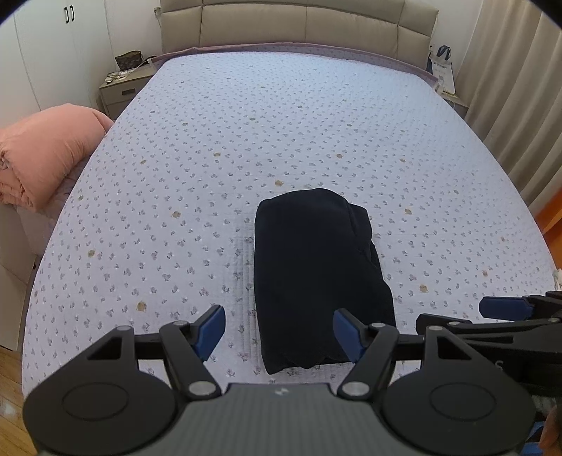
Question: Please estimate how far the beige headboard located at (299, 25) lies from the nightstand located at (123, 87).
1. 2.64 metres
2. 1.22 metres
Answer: 2

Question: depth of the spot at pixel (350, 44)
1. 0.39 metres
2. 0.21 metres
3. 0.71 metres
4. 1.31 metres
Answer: 4

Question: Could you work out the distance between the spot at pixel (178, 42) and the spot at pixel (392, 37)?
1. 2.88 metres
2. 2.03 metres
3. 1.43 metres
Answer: 3

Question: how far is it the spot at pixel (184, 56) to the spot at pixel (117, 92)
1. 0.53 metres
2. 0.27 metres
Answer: 1

